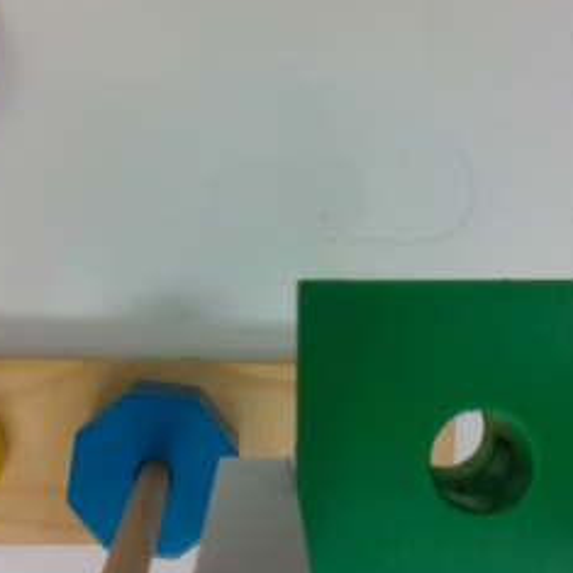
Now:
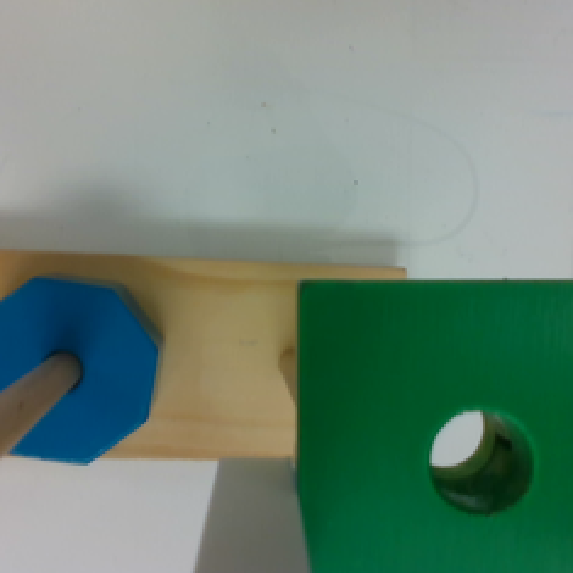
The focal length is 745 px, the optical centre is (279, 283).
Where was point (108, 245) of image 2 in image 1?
[184, 347]
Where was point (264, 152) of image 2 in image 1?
[323, 260]
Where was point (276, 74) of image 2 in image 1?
[334, 190]
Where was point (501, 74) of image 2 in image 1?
[538, 186]
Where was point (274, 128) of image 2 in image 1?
[332, 238]
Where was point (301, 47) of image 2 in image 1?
[356, 166]
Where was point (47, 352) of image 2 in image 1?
[141, 459]
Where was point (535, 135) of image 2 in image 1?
[570, 240]
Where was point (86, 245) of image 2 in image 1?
[164, 348]
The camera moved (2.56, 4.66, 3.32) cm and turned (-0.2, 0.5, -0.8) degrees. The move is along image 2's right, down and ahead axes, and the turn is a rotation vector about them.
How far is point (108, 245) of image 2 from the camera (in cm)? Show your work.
In image 1: (184, 347)
Lens distortion: small
Corrected for the turn = (184, 347) rotated by (0.2, -0.5, 0.8) degrees = (177, 343)
Disparity in y = 343 - 245 = 98 px
Pixels from centre = 343 - 283 = 60 px
Depth = (focal length * move down - pixels from centre * move ahead) / disparity = (745 * 4.66 - 60 * 3.32) / 98 = (3471.7 - 199.2) / 98 = 3272.5 / 98 = 33.4 cm
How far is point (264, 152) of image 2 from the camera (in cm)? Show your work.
In image 1: (323, 260)
Lens distortion: small
Corrected for the turn = (323, 260) rotated by (0.2, -0.5, 0.8) degrees = (317, 258)
Disparity in y = 258 - 152 = 106 px
Pixels from centre = 258 - 283 = -25 px
Depth = (focal length * move down - pixels from centre * move ahead) / disparity = (745 * 4.66 - (-25) * 3.32) / 106 = (3471.7 - (-83)) / 106 = 3554.7 / 106 = 33.5 cm
